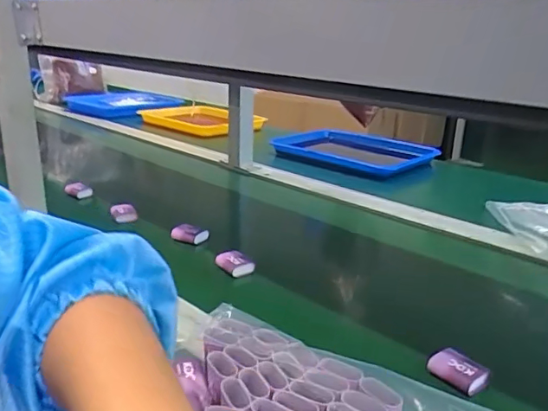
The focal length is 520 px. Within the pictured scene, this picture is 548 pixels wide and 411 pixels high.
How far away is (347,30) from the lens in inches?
15.82

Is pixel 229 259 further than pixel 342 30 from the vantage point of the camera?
Yes

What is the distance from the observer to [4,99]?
742mm

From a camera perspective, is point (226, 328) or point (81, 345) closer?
point (81, 345)

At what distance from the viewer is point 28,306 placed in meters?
0.27

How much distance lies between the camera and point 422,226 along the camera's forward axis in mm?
805

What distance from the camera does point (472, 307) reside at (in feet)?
2.59

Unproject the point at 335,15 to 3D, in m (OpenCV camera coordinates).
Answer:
(0.046, -0.143, 0.389)

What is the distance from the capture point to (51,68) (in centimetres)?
188.8

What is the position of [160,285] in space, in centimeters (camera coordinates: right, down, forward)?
(-6.9, 4.9, 31.3)

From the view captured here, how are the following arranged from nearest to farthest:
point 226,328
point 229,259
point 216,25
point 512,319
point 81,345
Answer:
point 81,345, point 226,328, point 216,25, point 229,259, point 512,319

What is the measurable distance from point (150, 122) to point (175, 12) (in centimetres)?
105.6

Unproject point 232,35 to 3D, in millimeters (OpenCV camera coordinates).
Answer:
(-40, -165, 498)

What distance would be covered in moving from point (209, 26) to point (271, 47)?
7.2cm

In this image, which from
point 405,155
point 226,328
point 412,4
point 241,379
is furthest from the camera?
point 405,155

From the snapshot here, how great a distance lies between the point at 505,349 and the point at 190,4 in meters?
0.67

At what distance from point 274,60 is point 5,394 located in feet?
1.21

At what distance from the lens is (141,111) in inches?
62.58

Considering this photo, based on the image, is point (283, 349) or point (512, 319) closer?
point (283, 349)

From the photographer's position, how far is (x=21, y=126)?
2.417ft

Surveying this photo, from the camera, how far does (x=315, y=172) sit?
3.682 feet

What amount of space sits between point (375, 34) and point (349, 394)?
0.868 feet

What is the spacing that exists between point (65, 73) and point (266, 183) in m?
1.19
